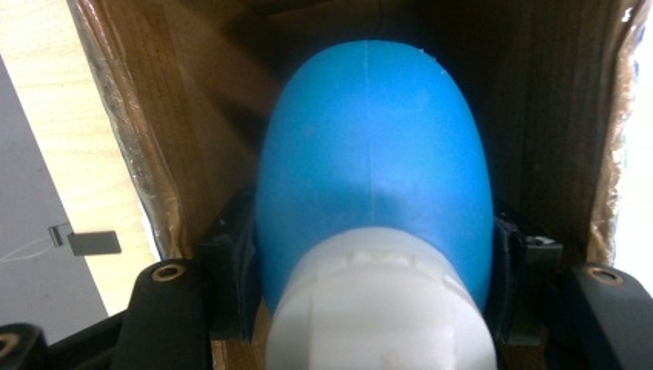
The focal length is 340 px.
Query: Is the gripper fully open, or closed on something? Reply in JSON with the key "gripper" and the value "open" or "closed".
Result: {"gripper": "closed"}
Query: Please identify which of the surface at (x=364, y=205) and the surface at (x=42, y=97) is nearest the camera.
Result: The surface at (x=364, y=205) sits closer.
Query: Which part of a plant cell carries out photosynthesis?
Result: The chloroplast
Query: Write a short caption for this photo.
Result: Gripper holding a blue and white container over a box
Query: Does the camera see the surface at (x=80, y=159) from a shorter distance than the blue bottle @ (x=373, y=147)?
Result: No
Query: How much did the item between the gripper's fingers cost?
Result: Can't tell from the photo.
